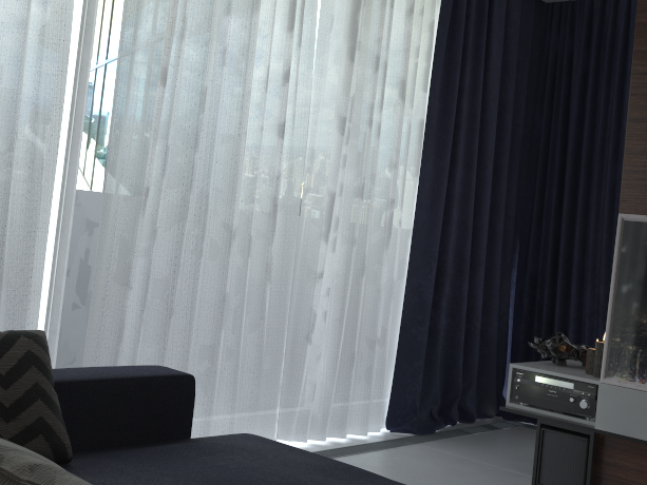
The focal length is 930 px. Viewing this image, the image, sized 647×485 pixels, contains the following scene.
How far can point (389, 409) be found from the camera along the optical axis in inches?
196

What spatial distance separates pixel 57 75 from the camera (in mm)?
3227

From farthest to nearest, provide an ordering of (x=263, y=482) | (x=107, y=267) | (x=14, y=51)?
1. (x=107, y=267)
2. (x=14, y=51)
3. (x=263, y=482)

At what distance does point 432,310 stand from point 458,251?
37cm

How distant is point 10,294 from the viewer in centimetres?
320

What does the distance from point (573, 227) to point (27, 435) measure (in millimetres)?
4072

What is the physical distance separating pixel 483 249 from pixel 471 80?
3.16 ft

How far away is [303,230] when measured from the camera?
427 centimetres

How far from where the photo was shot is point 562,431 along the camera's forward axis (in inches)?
160

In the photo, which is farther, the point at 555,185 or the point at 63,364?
the point at 555,185

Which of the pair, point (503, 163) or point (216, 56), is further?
point (503, 163)

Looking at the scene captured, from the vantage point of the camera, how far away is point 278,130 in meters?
4.03

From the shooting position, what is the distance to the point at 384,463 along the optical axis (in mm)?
4267

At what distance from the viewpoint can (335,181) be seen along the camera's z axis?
4.33 m

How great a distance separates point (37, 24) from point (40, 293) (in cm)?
95

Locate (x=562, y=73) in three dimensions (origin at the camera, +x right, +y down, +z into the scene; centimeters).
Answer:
(144, -103, 572)

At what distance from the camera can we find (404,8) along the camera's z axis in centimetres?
470

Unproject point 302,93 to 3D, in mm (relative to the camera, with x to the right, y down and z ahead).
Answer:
(-95, -675, 4183)

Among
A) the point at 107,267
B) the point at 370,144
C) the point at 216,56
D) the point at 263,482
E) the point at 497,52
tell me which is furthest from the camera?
the point at 497,52

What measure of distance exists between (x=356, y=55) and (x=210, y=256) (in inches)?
50.6

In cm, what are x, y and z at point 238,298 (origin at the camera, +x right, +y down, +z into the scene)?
(-37, 24, 398)

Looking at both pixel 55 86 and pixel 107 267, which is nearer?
pixel 55 86

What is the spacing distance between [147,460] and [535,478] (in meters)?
2.12
